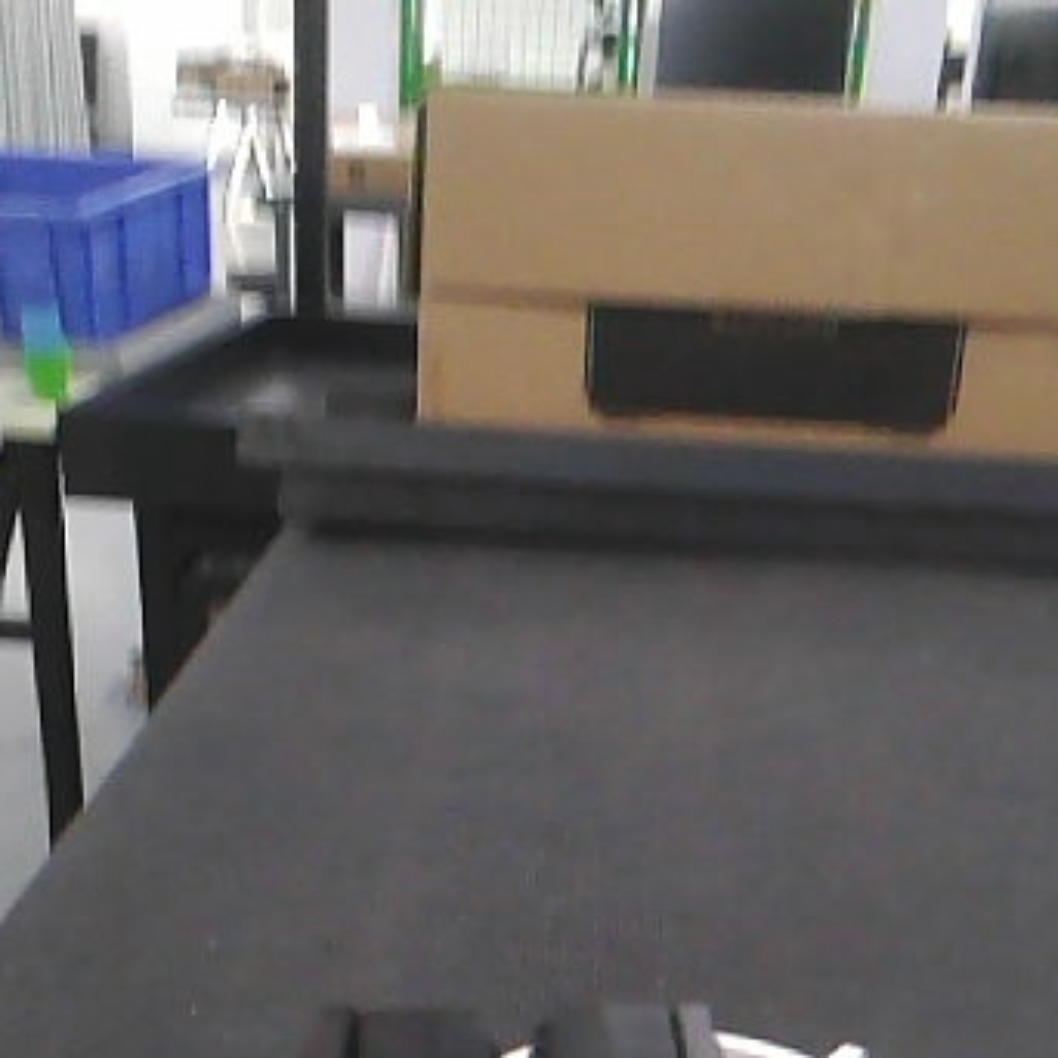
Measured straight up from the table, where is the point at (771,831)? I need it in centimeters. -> 0.0 cm.
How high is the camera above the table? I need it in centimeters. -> 32.2 cm.
